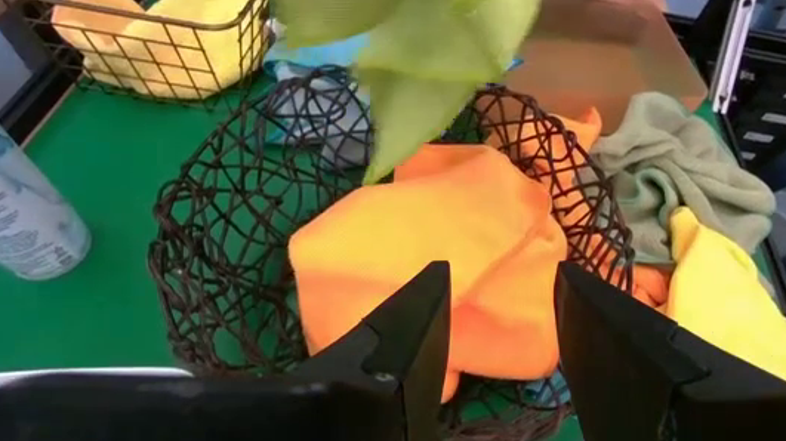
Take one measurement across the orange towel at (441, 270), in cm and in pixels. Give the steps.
Physical size: about 18.0 cm
Opposite edges: (299, 304), (564, 242)
Size in pixels = sqrt((564 - 299)^2 + (304 - 242)^2) = 272 px
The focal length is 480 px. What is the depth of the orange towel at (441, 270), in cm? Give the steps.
Depth = focal length * physical size / size in pixels = 480 * 18.0 / 272 = 31.8 cm
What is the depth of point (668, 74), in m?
0.56
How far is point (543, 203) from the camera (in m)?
0.33
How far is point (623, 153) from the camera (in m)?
0.45
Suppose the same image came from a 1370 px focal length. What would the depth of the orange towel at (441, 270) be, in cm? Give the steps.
Depth = focal length * physical size / size in pixels = 1370 * 18.0 / 272 = 90.7 cm
